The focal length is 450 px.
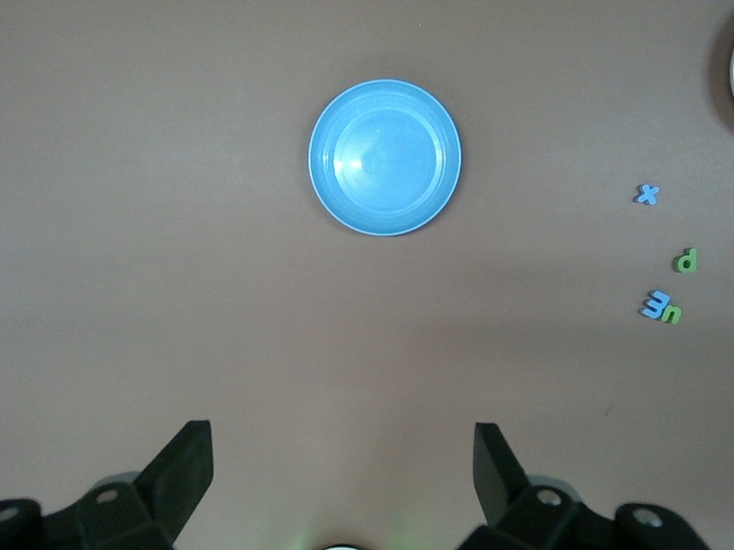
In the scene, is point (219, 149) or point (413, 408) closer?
point (219, 149)

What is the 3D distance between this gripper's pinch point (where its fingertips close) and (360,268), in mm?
471

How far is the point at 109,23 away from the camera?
23.13 inches

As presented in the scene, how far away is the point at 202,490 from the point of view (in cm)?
14.2

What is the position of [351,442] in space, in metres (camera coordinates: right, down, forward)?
(-0.029, 0.247, 0.673)

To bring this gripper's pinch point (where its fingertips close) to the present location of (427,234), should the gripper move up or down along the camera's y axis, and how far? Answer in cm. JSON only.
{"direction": "up", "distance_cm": 12.6}

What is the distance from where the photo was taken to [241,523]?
70.4 centimetres

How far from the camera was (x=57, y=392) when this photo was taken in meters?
0.677

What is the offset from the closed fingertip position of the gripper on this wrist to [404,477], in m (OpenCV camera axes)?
(0.062, 0.241, 0.515)

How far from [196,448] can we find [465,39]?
597mm

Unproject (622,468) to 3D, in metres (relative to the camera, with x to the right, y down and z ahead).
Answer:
(0.379, 0.284, 0.664)

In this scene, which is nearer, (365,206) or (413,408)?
(365,206)

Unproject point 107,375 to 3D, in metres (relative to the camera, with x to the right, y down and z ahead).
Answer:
(-0.400, 0.145, 0.670)

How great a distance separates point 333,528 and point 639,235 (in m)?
0.633

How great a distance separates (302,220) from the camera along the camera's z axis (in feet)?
2.037

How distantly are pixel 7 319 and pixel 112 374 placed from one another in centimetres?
17.5

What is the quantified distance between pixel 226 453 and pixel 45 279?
0.374 m

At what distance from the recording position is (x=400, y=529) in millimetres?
694

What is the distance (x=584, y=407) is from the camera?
650 mm

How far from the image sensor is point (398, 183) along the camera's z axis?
23.68 inches

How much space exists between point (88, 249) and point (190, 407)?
0.906 ft

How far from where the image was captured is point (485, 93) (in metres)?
0.585

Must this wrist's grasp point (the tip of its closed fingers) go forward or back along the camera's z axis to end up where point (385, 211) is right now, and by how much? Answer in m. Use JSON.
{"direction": "forward", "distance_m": 0.443}

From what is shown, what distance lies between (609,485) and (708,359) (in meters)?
0.235
